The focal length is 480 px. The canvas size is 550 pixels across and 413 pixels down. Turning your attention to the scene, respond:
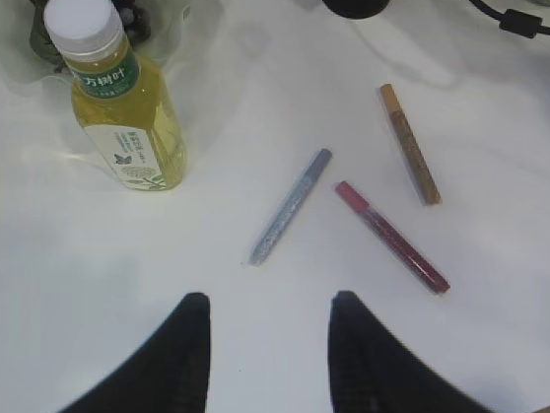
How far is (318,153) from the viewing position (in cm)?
46.2

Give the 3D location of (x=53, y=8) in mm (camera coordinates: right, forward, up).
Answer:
(-125, 272, 112)

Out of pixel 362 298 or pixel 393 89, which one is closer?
pixel 362 298

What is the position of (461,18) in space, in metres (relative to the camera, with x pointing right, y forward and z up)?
(0.200, 0.527, 0.202)

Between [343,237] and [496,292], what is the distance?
13.8 cm

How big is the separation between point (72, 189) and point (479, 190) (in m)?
0.38

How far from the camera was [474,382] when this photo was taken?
40.6 cm

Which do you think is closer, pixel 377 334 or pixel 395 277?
pixel 377 334

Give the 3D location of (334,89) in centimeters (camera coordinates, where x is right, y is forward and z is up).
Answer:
(6.1, 49.5, 12.0)

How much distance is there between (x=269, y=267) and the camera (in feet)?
1.42

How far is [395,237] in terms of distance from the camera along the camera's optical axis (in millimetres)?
433

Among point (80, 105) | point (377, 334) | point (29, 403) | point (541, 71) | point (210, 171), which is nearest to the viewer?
point (377, 334)

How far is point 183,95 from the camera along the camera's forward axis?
488 mm

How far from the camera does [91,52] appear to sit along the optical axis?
27.9 cm

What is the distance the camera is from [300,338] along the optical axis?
0.41 metres

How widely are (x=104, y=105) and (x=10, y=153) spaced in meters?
0.20

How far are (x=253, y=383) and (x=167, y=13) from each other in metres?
0.38

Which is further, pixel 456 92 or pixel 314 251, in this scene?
pixel 456 92

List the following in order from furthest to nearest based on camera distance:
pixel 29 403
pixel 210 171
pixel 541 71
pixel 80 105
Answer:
pixel 541 71 → pixel 210 171 → pixel 29 403 → pixel 80 105

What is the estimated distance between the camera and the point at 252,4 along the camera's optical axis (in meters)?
0.53

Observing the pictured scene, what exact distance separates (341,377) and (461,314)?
0.35 m

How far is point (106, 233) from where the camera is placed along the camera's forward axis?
438mm

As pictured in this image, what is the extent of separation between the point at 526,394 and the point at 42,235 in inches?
17.05
